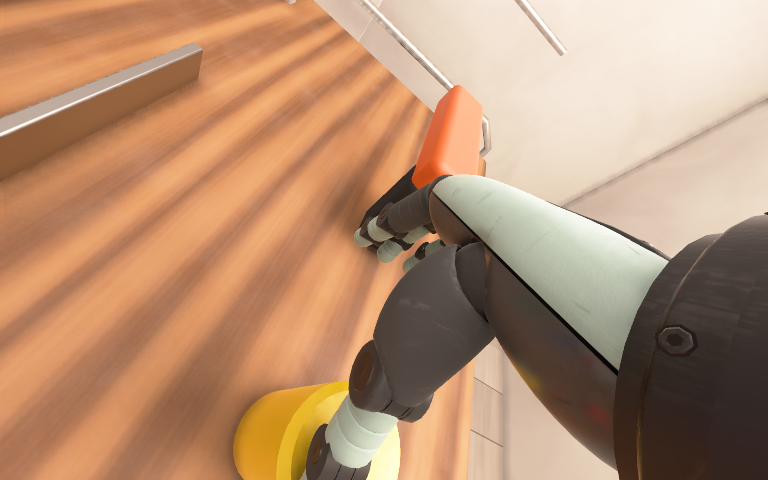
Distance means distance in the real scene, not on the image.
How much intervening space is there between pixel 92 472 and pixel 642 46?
6.307 feet

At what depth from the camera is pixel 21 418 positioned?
14.6 cm

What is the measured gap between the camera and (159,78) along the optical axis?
0.245m

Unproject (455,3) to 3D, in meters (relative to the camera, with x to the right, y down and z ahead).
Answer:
(0.319, -1.056, 1.325)

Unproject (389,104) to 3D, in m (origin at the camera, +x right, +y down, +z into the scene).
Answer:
(0.009, -0.229, 0.502)

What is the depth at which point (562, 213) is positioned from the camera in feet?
0.233

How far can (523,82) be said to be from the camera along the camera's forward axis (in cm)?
147.3

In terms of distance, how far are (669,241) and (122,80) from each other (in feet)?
5.769

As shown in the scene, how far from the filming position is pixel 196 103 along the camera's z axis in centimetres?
28.4

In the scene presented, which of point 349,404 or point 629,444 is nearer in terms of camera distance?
point 629,444

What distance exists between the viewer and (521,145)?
1.695 meters

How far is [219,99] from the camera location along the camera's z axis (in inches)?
11.87

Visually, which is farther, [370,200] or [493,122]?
[493,122]

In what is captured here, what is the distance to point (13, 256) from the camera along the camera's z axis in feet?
0.555

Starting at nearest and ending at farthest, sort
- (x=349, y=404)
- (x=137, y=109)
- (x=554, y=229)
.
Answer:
(x=554, y=229)
(x=349, y=404)
(x=137, y=109)

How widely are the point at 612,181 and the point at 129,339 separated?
6.995ft

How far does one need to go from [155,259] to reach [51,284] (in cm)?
5.0

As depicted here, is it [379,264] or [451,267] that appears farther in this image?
[379,264]

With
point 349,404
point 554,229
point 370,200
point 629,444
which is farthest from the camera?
point 370,200

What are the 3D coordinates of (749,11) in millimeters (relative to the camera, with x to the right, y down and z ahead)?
(1377, -861, 1118)

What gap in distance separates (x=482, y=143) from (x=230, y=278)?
1772 millimetres

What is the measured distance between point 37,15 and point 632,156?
2110 millimetres

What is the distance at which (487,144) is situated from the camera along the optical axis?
4.248 feet
